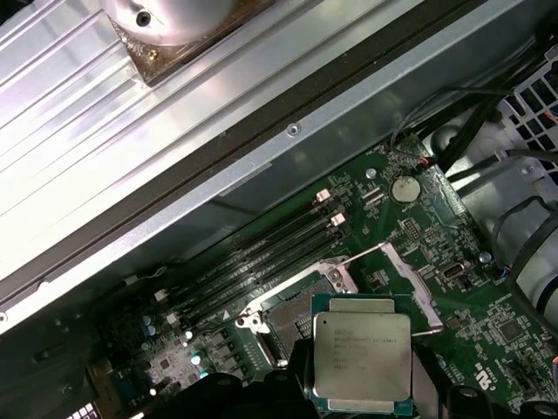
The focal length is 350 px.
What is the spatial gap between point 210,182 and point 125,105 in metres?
0.246

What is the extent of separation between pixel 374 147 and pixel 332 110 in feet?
0.495

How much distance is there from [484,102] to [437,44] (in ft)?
0.564

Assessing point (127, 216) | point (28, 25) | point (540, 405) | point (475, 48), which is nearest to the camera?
point (540, 405)

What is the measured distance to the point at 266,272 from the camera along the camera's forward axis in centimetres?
26.8

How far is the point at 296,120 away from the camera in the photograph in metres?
0.122

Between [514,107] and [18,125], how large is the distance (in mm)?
435

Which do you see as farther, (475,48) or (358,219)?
(358,219)

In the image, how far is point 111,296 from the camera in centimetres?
24.1

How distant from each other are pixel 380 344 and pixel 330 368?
2.4 centimetres

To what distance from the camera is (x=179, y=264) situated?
278 millimetres

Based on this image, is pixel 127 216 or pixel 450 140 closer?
pixel 127 216

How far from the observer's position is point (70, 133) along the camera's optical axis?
32.9cm

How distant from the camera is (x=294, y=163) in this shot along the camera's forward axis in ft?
0.526

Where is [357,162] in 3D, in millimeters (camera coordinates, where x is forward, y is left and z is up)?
(261, -60, 40)

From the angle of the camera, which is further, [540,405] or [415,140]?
[415,140]

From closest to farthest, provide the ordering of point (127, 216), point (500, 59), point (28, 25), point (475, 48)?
point (127, 216) → point (475, 48) → point (500, 59) → point (28, 25)

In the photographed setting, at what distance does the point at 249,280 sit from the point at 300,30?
0.215 metres

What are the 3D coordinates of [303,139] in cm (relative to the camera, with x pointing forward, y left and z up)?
(12.1, -0.9, 2.7)

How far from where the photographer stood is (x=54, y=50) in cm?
33.6

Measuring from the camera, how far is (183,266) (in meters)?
0.279

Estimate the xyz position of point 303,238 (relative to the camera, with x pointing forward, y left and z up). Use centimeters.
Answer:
(26.3, -2.0, -1.7)

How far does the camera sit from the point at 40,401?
0.203 meters
